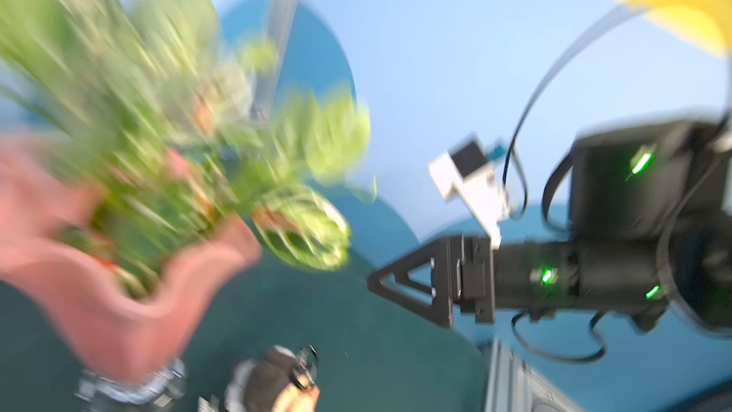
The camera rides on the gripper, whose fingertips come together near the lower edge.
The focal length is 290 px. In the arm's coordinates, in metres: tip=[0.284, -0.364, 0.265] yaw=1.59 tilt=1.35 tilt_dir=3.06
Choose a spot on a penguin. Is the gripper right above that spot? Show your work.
Penguin: at (271, 394)
Spot straight below the gripper: below the picture
Error right in the picture ≈ 0.015 m
Error up in the picture ≈ 0.081 m
Picture right, in the arm's axes = (cos(yaw), sin(yaw)) = (cos(1.59), sin(1.59)) = (-0.019, 1.000)
Picture up, in the arm's axes = (-sin(yaw), cos(yaw)) = (-1.000, -0.019)
Move = error right × picture right + error up × picture up = 0.015 × (-0.019, 1.000) + 0.081 × (-1.000, -0.019) = (-0.081, 0.013) m
New position = tip + move = (0.284, -0.364) + (-0.081, 0.013) = (0.203, -0.351) m
Length of the move = √((-0.081)² + 0.013²) = 0.082 m
Lined up (within 0.02 m)? 0.082 ≥ 0.02, so no
